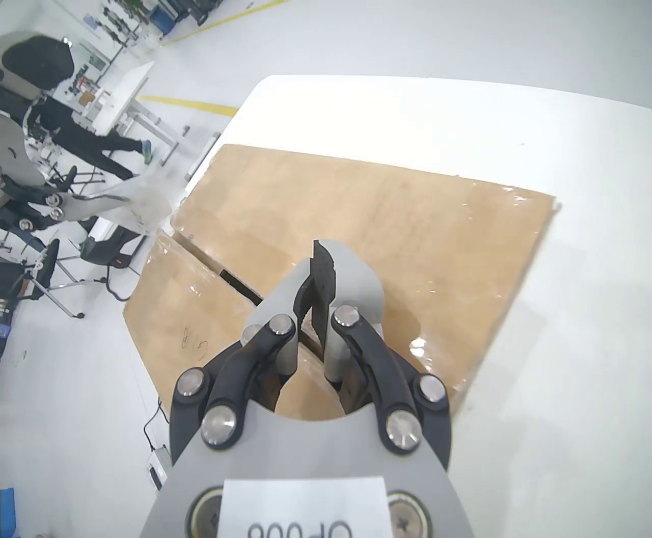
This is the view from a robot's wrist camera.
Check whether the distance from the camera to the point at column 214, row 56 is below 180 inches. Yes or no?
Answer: yes
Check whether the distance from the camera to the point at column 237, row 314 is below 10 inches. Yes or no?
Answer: yes
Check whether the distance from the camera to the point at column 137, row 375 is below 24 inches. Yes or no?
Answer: no
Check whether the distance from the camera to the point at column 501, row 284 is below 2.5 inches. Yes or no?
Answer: no
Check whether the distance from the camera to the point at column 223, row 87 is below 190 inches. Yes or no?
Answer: yes
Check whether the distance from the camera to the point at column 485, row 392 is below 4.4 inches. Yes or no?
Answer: no
